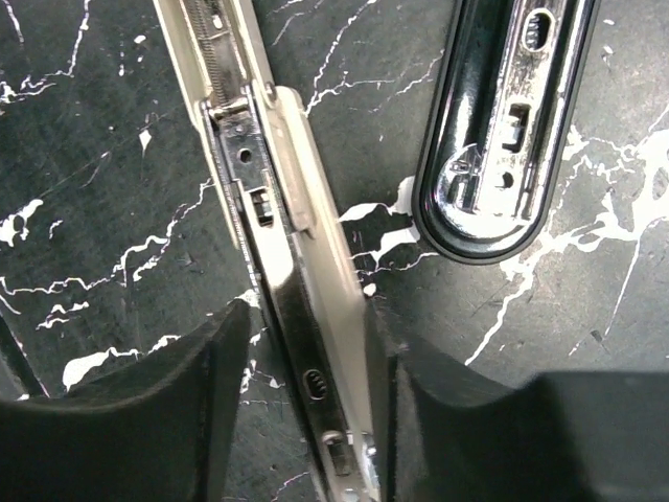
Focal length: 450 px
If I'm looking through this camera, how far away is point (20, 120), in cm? 17.3
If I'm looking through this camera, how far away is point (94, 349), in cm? 18.1
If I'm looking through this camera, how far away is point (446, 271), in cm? 15.2
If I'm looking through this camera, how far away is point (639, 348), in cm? 14.5
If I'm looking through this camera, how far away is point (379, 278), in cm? 15.7
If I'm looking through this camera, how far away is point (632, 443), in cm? 3.1
